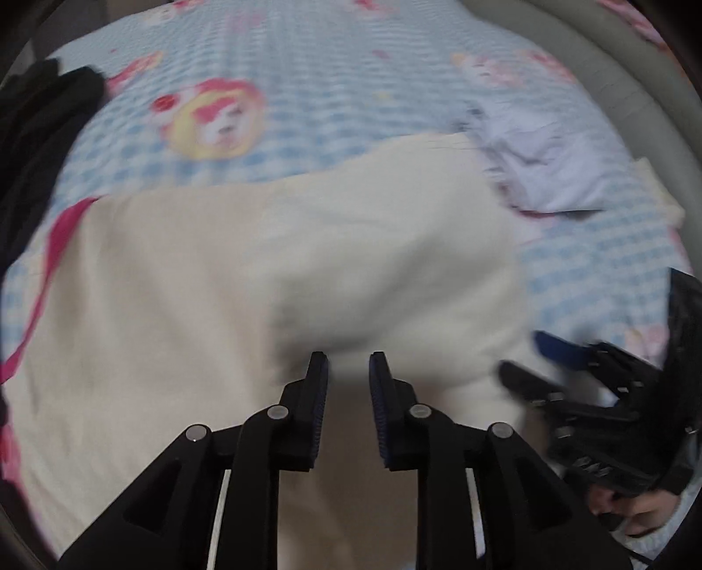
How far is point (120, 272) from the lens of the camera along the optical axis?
0.12 m

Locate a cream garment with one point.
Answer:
(263, 272)

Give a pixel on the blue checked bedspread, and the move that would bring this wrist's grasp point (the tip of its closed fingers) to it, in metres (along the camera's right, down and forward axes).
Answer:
[329,88], offset (-0.019, -0.289, 0.138)

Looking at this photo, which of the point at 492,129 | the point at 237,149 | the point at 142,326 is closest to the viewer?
the point at 142,326

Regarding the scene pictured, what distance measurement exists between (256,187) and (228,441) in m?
0.17

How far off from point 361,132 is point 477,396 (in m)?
0.26

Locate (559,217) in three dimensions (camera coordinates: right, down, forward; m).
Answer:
(0.274, -0.095, 0.255)

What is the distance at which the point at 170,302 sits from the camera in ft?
0.41

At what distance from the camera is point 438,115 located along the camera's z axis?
1.024 feet

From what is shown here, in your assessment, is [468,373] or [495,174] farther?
[495,174]

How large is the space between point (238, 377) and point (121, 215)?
13.9cm

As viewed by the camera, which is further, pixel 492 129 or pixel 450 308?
pixel 492 129

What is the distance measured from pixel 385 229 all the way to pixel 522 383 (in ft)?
0.40

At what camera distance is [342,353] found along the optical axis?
0.385 feet

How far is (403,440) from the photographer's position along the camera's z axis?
0.218 ft

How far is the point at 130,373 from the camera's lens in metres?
0.10

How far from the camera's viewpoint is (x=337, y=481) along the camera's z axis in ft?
0.35

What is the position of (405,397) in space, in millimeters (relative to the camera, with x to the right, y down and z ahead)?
(20, 36, 84)

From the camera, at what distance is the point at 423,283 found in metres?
0.13
